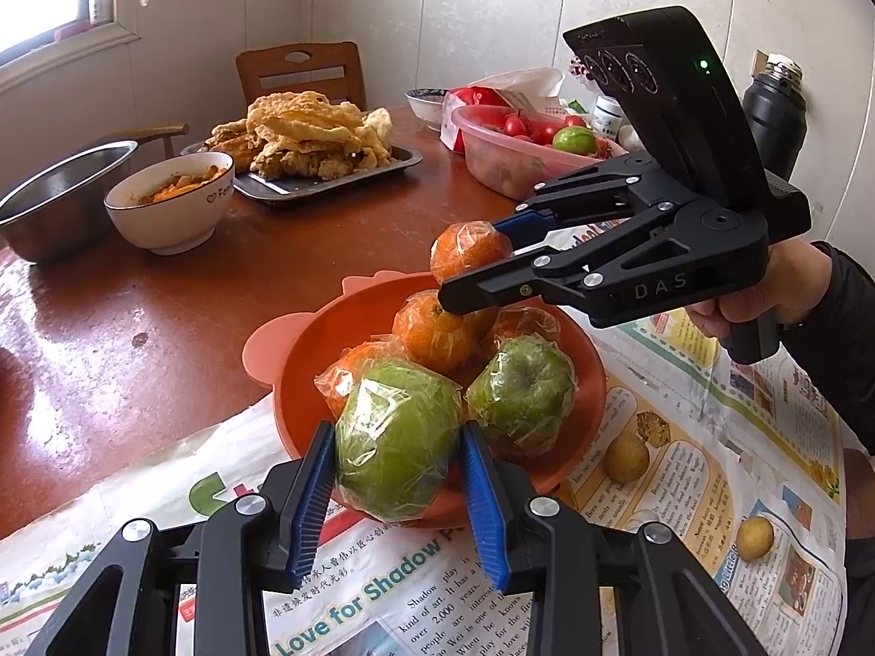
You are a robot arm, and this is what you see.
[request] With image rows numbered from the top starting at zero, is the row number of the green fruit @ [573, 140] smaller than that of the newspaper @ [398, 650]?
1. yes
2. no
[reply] 1. yes
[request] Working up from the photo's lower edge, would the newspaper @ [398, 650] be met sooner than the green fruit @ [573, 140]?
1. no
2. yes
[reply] 2. yes
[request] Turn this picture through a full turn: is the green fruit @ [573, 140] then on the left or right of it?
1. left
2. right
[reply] 2. right
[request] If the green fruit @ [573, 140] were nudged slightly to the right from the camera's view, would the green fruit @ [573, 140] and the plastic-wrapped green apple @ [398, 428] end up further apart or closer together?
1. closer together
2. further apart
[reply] 2. further apart
